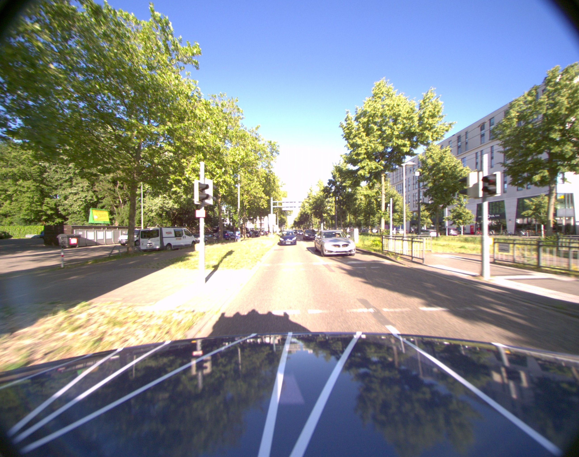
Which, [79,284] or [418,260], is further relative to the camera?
[418,260]

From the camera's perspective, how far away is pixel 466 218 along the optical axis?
33477 millimetres

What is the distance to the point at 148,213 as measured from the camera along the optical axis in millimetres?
32953

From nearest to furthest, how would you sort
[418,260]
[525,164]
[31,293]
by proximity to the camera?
[31,293] < [418,260] < [525,164]

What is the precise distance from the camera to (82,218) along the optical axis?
1337 inches

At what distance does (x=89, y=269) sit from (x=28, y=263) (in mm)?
7285

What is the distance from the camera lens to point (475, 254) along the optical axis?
35.1ft

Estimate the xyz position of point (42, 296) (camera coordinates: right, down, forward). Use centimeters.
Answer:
(-626, 166, 513)

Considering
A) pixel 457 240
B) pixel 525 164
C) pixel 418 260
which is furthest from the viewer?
pixel 457 240

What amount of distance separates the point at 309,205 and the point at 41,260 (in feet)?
93.9

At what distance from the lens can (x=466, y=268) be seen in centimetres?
749

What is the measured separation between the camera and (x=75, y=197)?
30848 mm

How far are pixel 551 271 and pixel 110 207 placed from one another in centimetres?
4696

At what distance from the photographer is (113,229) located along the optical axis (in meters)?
25.7

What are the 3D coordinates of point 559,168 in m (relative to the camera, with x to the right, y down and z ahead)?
(16.86, -3.90, 12.75)

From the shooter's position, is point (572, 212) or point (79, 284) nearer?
point (79, 284)

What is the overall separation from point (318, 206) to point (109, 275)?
28.5m

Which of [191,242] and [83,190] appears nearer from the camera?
[191,242]

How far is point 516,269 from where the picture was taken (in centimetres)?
709

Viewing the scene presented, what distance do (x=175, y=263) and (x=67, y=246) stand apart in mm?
19575

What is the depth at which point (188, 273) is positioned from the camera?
7.79 m

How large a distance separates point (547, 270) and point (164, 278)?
12904 mm

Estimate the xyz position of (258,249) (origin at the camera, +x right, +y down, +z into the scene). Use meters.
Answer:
(-2.47, 1.42, 15.76)
